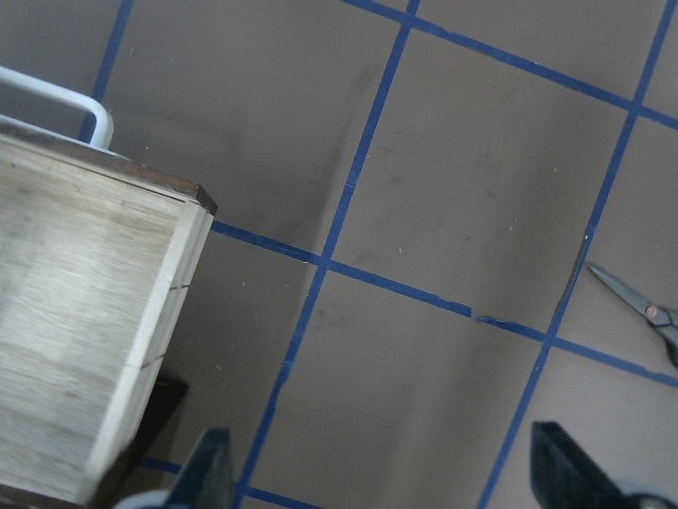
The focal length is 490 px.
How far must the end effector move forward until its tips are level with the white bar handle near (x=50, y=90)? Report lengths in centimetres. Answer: 17.2 centimetres
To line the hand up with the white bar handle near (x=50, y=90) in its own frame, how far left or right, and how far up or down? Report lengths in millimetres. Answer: left by 202 millimetres; up by 148 millimetres
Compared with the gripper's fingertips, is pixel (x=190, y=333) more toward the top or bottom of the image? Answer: top
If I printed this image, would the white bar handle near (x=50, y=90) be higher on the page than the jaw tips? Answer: yes
